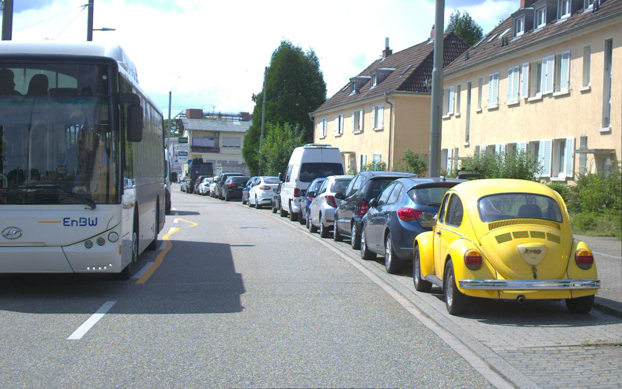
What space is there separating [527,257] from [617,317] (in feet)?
4.32

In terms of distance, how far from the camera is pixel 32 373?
870cm

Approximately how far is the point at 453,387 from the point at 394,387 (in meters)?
0.44

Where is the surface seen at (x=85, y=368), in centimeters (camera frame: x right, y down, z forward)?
(-178, 141, 884)

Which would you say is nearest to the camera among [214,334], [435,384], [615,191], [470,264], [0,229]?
[435,384]

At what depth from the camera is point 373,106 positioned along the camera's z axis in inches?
2793

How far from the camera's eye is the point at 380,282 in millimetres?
15973

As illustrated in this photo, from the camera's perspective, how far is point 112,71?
1389cm

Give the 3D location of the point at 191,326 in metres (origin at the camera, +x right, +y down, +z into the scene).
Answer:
(-1.18, 1.36, 11.18)

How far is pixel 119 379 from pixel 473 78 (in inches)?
1717

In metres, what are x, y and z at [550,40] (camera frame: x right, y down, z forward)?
(8.43, -5.19, 38.69)

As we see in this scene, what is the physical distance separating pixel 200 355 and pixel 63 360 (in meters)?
1.15

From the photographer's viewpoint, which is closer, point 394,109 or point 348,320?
point 348,320

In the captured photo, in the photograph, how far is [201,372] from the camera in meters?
8.74

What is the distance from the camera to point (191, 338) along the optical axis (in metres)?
10.4

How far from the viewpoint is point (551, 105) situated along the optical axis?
3977 centimetres

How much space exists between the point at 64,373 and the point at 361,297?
234 inches

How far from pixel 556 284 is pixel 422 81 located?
53.1 meters

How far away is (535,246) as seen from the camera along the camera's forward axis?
11567 millimetres

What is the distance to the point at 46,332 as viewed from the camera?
10867mm

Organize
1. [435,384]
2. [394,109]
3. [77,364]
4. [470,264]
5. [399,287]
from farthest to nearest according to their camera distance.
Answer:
[394,109] > [399,287] > [470,264] > [77,364] > [435,384]

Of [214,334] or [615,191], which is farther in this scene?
[615,191]

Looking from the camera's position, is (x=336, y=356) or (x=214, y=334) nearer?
(x=336, y=356)
